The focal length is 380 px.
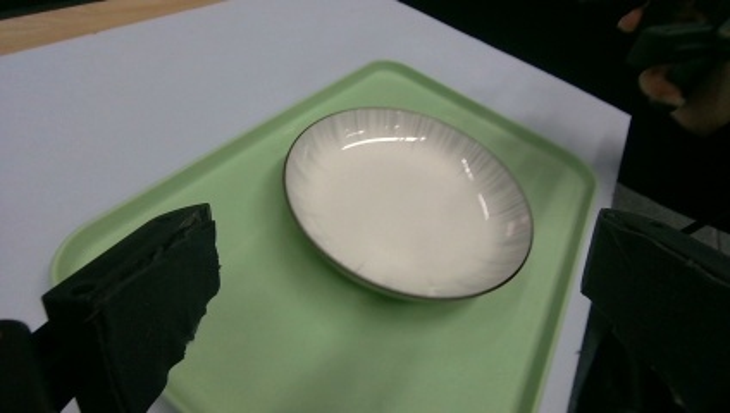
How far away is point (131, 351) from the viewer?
0.06 m

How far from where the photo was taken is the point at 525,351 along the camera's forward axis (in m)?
0.24

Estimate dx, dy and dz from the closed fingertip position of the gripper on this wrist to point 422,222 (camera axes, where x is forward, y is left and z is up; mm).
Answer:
(167, -33, -5)

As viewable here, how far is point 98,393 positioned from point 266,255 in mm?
185

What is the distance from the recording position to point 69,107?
290mm

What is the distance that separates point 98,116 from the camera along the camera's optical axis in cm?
29.1

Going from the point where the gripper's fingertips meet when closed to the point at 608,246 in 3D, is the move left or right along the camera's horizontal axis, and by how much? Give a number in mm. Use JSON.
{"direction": "right", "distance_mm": 41}

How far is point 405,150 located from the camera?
0.32m

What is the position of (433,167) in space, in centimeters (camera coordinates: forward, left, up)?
(32.2, -5.8, 3.4)

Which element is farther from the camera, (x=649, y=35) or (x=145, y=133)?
(x=145, y=133)

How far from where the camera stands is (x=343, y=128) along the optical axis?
0.31 m

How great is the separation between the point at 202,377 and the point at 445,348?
137 millimetres

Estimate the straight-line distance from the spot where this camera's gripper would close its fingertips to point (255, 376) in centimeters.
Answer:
13.2

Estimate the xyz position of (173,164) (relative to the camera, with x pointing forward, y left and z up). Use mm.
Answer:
(276, 142, 32)

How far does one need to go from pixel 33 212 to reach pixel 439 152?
0.29m

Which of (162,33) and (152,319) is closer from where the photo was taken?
(152,319)

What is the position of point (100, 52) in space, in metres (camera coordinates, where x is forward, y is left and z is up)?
(0.344, 0.245, 0.143)

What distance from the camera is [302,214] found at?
0.805 feet

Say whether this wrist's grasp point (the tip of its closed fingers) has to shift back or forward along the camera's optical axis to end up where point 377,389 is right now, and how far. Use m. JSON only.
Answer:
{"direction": "forward", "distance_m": 0.089}

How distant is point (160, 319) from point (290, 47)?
41.4cm

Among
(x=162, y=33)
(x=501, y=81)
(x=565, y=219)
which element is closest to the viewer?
(x=565, y=219)

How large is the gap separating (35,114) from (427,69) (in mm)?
387

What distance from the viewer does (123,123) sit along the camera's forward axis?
11.49 inches

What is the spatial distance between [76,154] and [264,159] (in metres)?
0.13

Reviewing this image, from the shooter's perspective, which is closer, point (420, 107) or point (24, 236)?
point (24, 236)

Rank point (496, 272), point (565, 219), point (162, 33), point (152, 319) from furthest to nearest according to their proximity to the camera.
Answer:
point (162, 33) → point (565, 219) → point (496, 272) → point (152, 319)

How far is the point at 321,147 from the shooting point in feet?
0.95
